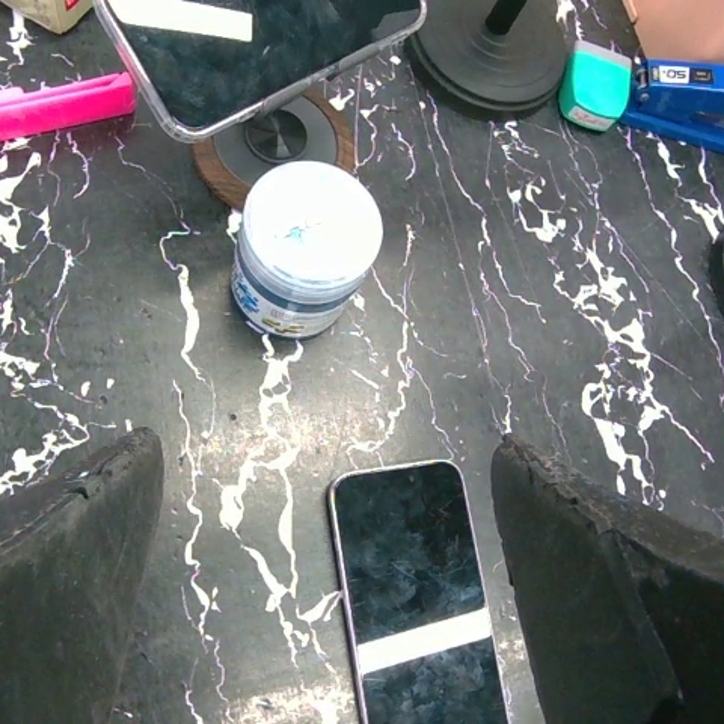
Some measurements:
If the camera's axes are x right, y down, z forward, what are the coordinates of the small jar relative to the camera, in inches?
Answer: (-0.5, -2.2, 11.4)
